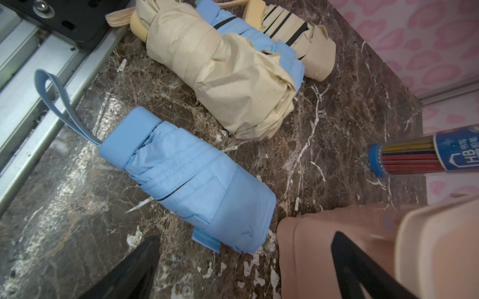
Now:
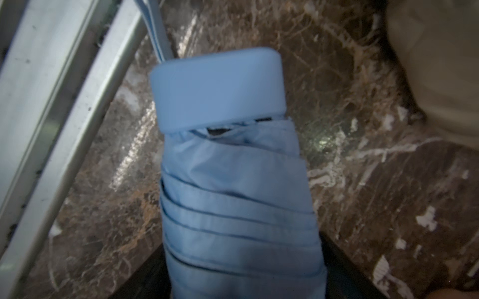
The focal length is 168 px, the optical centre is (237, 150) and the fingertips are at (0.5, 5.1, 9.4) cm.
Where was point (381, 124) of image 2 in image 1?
[215, 138]
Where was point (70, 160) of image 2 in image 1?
[7, 191]
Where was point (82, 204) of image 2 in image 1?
[14, 223]
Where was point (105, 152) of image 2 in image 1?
[39, 181]
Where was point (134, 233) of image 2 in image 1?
[61, 237]
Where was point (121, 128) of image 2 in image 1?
[52, 163]
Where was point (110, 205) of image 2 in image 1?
[40, 219]
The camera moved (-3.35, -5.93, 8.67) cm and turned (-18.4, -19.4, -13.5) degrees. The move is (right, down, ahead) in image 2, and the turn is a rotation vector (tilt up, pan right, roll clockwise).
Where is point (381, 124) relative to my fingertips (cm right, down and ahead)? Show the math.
Match in image 1: (215, 138)
Lens distortion: small
Corrected for the turn = (215, 138) rotated by (18.4, 19.4, 13.5) degrees = (284, 81)
Disparity in x = 284 - 381 = -97 px
Pixels from centre = 284 - 237 = 47 px
Depth = (focal length × move right - pixels from centre × move ahead) / disparity = (168 × (-3.35) - 47 × 8.67) / (-97) = (-562.8 - 407.49) / (-97) = -970.29 / (-97) = 10.0 cm
Right of the camera = (x - centre x) × depth / focal length = (381 - 237) × 10.0 / 168 = 8.6 cm
Down from the camera = (y - centre y) × depth / focal length = (124 - 150) × 10.0 / 168 = -1.5 cm
Offset = (right, down, depth) - fingertips = (8.6, -1.5, 10.0) - (0.5, 5.1, 9.4) = (8.1, -6.6, 0.6) cm
If I closed now, would that point be between the fingertips? no
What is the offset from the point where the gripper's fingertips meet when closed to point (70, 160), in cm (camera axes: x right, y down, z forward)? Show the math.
Match in image 1: (7, 191)
Lens distortion: small
Corrected for the turn = (7, 191) rotated by (18.4, 19.4, 13.5) degrees = (122, 98)
Disparity in y = 98 - 160 = -62 px
Pixels from centre = 98 - 150 = -52 px
Depth = (focal length × move down - pixels from centre × move ahead) / disparity = (168 × (-5.93) - (-52) × 8.67) / (-62) = (-996.24 - (-450.84)) / (-62) = -545.4 / (-62) = 8.8 cm
Right of the camera = (x - centre x) × depth / focal length = (70 - 237) × 8.8 / 168 = -8.7 cm
Down from the camera = (y - centre y) × depth / focal length = (160 - 150) × 8.8 / 168 = 0.5 cm
Offset = (right, down, depth) - fingertips = (-8.7, 0.5, 8.8) - (0.5, 5.1, 9.4) = (-9.2, -4.6, -0.6) cm
If I closed now, would that point be between the fingertips? no
